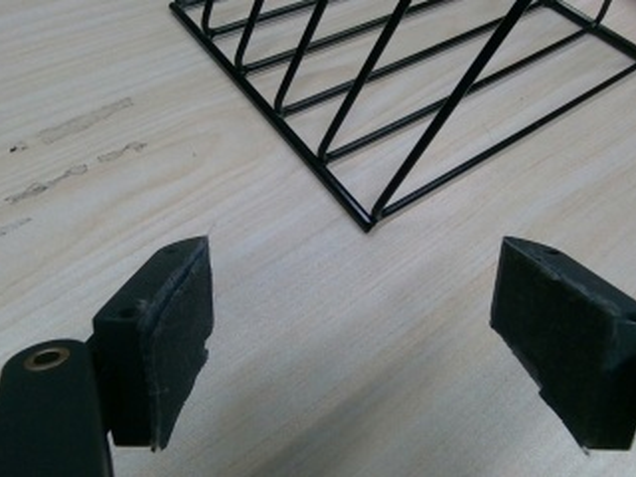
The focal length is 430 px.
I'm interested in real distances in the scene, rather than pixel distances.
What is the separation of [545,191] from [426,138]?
0.200 ft

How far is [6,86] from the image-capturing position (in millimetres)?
183

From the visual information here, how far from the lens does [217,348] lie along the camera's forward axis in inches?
5.17

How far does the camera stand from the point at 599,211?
171mm

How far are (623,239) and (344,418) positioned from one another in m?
0.127

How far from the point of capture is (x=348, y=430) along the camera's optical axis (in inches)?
4.78

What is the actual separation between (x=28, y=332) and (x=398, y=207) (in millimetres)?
130

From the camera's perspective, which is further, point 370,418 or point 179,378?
point 370,418

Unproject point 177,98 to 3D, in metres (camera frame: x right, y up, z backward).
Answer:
(-0.061, 0.061, -0.187)

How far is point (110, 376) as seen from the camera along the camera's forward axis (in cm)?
6.7

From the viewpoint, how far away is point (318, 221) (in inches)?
6.25

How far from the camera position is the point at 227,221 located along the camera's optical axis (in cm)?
15.6

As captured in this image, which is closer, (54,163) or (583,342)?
(583,342)

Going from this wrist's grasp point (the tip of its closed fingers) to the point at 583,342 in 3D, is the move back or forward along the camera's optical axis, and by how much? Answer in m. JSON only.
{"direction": "back", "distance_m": 0.040}

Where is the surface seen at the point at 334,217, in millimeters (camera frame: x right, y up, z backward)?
(6, 8, -160)

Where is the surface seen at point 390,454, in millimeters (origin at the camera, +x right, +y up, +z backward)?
(20, -60, -119)

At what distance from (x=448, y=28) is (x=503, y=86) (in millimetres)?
49

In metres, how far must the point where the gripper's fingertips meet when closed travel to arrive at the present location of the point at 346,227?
0.047

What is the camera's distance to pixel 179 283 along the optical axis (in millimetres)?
78

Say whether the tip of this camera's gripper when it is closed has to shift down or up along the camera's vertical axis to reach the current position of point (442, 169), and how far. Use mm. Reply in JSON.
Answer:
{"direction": "up", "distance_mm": 35}

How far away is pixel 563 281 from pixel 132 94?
0.591ft

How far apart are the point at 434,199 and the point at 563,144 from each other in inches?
2.85

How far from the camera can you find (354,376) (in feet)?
0.426

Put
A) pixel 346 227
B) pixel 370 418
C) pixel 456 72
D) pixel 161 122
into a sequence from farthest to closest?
pixel 456 72 → pixel 161 122 → pixel 346 227 → pixel 370 418

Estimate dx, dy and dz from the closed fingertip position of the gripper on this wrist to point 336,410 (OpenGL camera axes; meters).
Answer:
(-0.004, -0.043, -0.012)

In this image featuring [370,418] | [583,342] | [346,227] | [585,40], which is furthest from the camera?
[585,40]

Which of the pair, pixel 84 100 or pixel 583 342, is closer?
pixel 583 342
